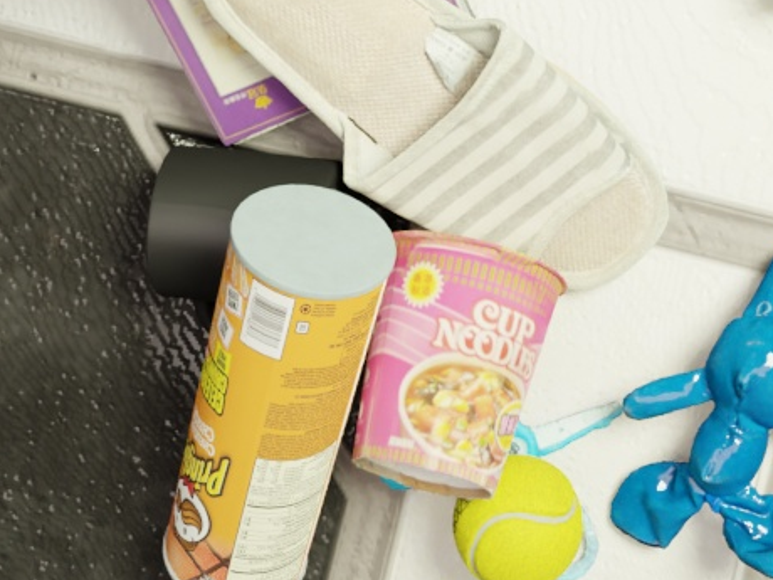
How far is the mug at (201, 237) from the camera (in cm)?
79.6
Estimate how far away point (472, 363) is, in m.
0.70
